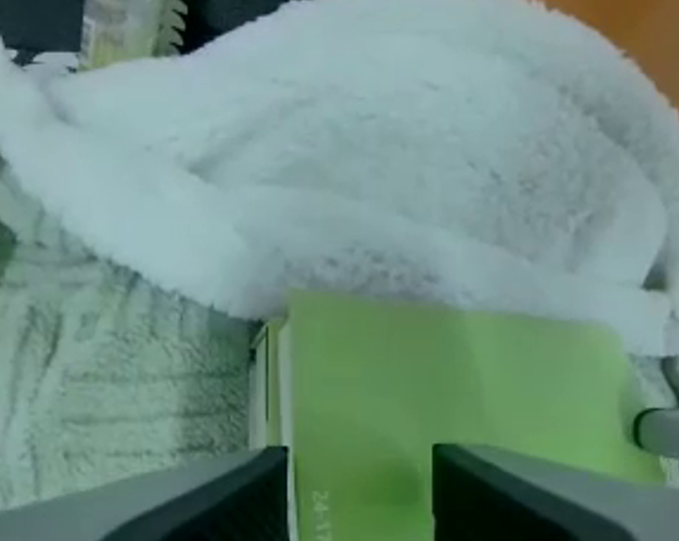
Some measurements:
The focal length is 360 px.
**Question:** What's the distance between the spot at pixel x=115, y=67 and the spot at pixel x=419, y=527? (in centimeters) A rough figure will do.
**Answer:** 26

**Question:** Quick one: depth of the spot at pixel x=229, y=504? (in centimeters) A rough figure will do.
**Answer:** 8

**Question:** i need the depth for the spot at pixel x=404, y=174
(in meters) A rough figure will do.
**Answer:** 0.17

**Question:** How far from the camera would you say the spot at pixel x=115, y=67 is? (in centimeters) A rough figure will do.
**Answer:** 17

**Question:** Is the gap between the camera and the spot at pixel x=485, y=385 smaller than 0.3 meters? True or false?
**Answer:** True.

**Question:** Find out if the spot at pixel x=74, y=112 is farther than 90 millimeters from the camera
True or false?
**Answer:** True.

